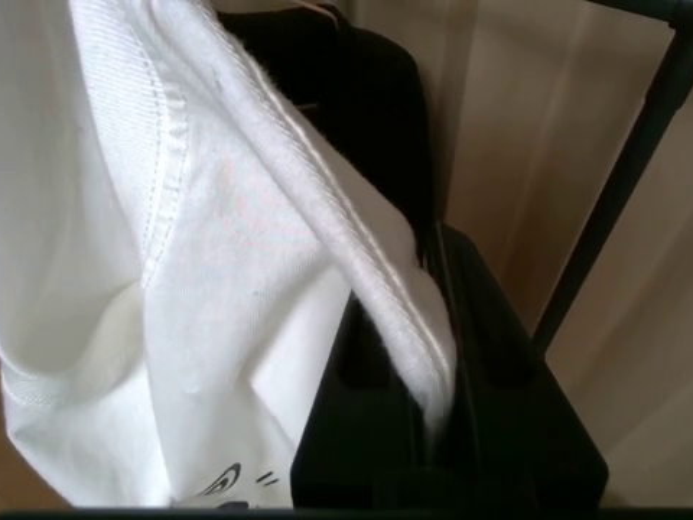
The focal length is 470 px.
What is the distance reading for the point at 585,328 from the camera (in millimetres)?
749

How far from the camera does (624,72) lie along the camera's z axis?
1.555 ft

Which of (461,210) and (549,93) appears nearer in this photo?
(549,93)

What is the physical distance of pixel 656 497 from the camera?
0.862m

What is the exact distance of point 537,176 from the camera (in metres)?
0.628

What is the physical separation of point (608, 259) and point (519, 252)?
14.2 centimetres

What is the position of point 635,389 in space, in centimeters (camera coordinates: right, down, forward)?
(49.5, 22.1, 74.7)

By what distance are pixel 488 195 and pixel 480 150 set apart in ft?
0.271

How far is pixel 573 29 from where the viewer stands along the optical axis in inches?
18.91

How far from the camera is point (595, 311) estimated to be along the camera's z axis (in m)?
0.711

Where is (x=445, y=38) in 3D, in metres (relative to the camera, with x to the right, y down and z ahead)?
(0.126, -0.283, 0.579)

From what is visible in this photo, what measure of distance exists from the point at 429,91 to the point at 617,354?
52.7 cm

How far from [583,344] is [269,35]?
0.688m

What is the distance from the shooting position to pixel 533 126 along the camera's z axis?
58.5cm

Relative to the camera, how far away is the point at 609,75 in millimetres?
485

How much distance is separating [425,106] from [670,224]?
0.356 m

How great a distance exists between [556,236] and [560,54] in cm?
26.5

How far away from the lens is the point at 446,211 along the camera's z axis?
75.8 cm

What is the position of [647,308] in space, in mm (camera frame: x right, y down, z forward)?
(444, 72, 644)
